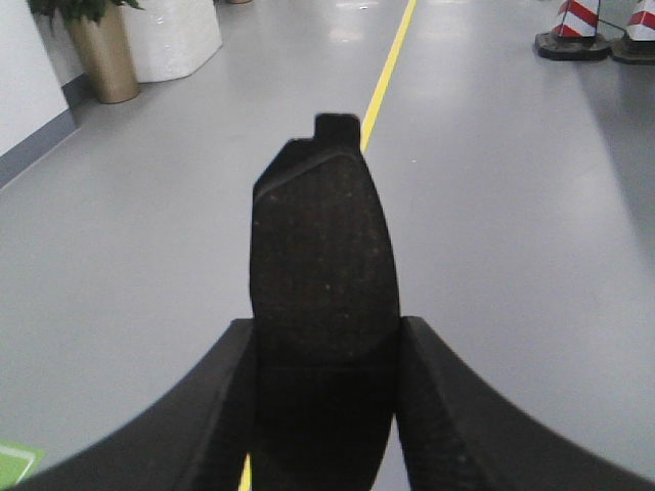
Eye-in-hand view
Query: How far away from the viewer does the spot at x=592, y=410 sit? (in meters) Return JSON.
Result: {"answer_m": 1.19}
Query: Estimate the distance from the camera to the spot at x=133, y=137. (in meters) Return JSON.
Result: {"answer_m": 2.53}
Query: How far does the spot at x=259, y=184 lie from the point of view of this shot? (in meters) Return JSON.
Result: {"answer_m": 0.13}
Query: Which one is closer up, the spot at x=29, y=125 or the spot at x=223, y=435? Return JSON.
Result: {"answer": "spot at x=223, y=435"}
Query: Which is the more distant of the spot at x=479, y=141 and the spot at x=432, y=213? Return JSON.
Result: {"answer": "spot at x=479, y=141"}
